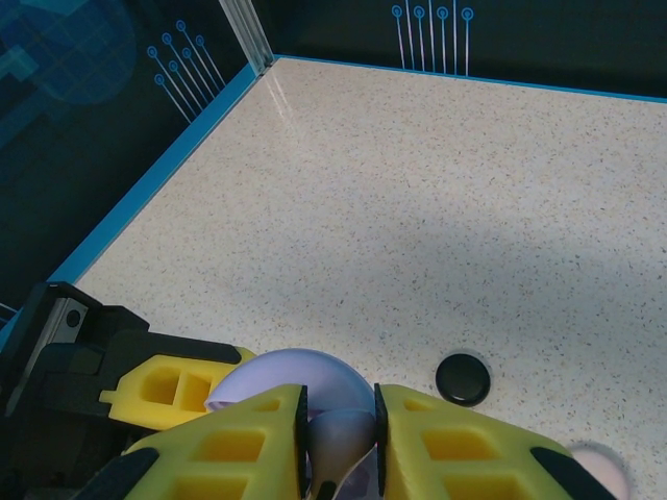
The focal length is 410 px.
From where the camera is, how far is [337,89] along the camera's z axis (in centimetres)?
69.7

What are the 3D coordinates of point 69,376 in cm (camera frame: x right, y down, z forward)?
(-7.7, 3.5, 11.7)

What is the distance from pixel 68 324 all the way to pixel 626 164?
1.830 ft

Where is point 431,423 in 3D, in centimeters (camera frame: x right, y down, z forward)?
(1.7, 2.9, 7.1)

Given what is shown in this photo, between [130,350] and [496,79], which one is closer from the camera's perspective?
[130,350]

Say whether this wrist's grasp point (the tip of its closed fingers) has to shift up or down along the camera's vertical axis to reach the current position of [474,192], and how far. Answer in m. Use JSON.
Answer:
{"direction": "up", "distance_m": 0.112}

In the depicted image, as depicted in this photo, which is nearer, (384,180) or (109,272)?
(384,180)

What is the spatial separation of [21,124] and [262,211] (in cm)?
35.2

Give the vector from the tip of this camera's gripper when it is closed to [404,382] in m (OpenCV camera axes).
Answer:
(0.068, 0.093, 0.311)

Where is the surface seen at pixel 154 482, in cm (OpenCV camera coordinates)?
(-2.4, 3.1, 5.5)

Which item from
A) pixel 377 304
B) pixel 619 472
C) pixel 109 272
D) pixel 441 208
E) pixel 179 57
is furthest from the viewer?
pixel 179 57

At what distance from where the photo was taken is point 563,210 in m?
0.459

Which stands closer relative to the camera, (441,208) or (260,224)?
(441,208)

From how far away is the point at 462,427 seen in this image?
7.0cm

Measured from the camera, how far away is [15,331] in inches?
5.08

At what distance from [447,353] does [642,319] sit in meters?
0.181

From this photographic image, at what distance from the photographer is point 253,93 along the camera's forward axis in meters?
0.759

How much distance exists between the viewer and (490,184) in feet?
1.655

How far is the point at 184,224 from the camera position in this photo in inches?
24.19

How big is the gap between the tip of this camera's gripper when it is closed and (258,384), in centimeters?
2.1

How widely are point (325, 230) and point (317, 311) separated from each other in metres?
0.116

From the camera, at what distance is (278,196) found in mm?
592

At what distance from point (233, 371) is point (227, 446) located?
3.4cm

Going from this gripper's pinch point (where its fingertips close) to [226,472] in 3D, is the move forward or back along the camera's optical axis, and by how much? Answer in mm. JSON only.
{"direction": "back", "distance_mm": 36}

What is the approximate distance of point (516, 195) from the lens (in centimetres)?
48.6

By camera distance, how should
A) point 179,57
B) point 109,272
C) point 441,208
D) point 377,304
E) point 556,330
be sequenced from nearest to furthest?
point 556,330 → point 377,304 → point 441,208 → point 109,272 → point 179,57

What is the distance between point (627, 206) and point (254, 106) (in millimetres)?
590
